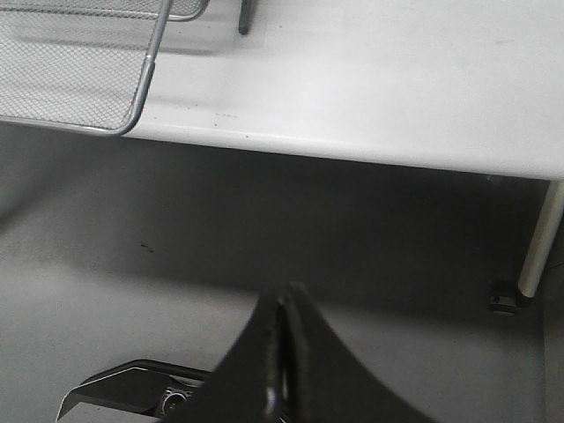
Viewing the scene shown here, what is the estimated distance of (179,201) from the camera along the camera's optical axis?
120.3 cm

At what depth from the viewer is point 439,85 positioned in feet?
1.289

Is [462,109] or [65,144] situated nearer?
[462,109]

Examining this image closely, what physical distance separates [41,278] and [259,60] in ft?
3.383

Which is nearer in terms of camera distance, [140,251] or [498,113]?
[498,113]

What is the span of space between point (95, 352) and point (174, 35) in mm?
922

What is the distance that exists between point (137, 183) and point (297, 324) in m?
1.216

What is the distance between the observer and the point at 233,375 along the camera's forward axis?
0.073 metres

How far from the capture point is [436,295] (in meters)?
1.056

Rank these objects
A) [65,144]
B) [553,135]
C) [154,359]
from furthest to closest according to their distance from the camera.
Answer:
[65,144], [154,359], [553,135]

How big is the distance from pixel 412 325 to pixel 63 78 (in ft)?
2.972

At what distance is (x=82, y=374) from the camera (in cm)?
107.9

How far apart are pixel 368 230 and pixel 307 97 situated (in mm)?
773

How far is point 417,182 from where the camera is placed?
1.154 meters

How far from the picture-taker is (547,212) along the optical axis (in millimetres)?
846

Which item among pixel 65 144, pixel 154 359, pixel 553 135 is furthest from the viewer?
pixel 65 144

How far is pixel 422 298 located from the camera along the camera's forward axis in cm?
105.8

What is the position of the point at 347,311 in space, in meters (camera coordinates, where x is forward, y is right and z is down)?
(1.066, 0.168, 0.270)

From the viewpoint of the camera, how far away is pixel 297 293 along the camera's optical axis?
11.1 cm

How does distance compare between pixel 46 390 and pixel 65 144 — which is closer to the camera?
pixel 46 390

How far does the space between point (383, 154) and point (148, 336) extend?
909 millimetres

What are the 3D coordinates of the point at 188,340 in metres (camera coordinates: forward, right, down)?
(1.081, -0.226, 0.345)

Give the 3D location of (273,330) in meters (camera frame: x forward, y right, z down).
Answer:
(0.088, -0.001, 0.026)
